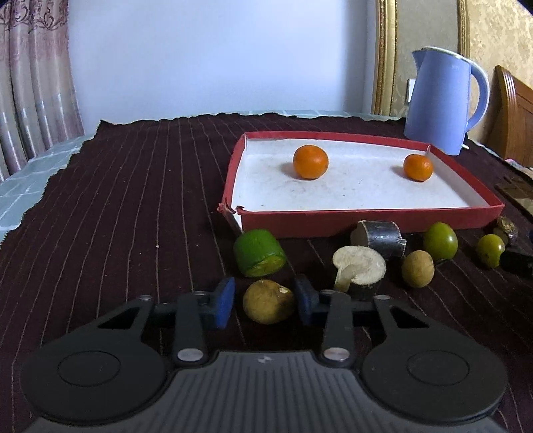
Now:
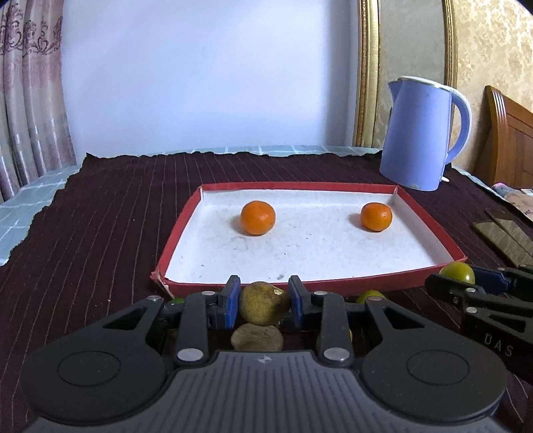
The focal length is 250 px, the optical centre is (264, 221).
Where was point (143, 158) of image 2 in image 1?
[163, 121]
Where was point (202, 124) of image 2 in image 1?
[218, 92]
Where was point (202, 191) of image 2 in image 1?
[246, 138]
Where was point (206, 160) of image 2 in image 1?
[233, 119]
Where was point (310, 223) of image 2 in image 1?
[358, 171]
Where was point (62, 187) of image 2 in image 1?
[77, 151]
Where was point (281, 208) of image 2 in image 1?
hidden
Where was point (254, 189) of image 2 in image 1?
[298, 138]
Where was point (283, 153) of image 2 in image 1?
[309, 116]
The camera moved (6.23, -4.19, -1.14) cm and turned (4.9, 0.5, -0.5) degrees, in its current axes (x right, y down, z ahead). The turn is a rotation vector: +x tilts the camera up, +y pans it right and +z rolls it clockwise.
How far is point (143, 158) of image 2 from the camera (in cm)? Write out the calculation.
Match in image 1: (163, 121)
Lens distortion: too large to triangulate
Depth ≈ 59.6 cm
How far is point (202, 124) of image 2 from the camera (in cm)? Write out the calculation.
Match in image 1: (218, 92)
Lens distortion: too large to triangulate
Depth ≈ 86.7 cm
